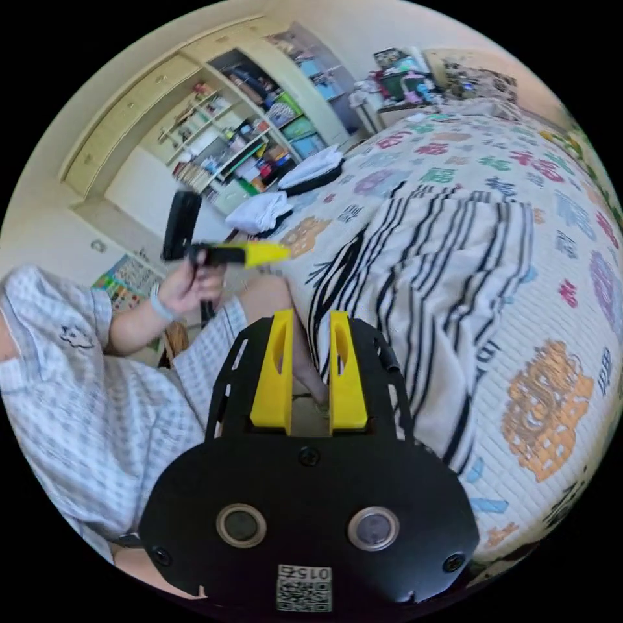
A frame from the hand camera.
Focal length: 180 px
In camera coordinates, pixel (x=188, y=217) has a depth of 22 centimeters.
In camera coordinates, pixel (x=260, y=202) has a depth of 61 centimeters.
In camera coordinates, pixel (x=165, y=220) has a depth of 201 centimeters.
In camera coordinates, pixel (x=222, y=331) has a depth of 34 centimeters.
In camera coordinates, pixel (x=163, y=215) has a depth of 197 centimeters.
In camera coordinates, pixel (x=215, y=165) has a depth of 170 centimeters.
